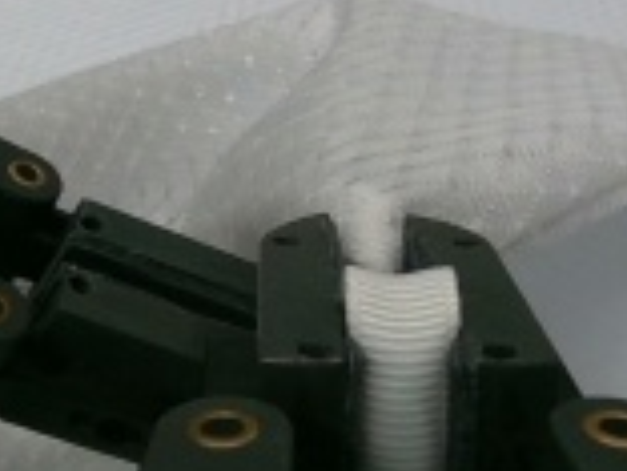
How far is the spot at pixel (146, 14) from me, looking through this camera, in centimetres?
29.6 cm
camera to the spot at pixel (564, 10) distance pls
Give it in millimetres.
297 mm
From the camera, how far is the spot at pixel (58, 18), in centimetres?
29.5 cm
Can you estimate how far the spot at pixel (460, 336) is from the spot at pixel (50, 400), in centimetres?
4.3 cm
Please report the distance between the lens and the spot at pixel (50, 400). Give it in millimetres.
91 mm
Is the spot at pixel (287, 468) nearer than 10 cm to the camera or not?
Yes
